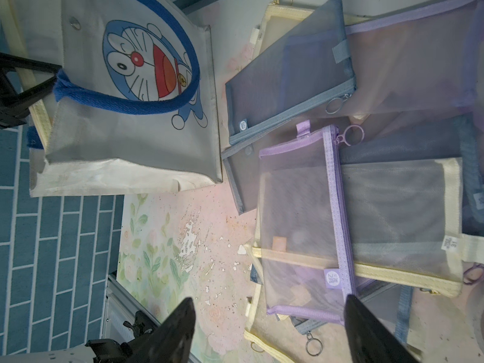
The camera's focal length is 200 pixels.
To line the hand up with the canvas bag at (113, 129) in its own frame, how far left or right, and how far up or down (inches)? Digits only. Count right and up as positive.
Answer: -7.8, 1.3
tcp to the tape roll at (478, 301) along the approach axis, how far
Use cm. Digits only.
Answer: 6.7
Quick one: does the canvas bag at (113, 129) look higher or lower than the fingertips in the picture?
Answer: Higher
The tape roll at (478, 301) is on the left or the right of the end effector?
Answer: right
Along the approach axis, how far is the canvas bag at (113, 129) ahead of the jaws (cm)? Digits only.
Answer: 20.6
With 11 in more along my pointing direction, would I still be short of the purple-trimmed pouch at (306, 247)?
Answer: No
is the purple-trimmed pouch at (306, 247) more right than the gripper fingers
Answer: Yes
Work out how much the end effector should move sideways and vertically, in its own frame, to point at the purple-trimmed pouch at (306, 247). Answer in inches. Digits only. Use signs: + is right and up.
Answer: 2.0, -3.5
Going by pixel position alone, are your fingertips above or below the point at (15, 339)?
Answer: Above
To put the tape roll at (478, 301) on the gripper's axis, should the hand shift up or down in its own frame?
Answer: down
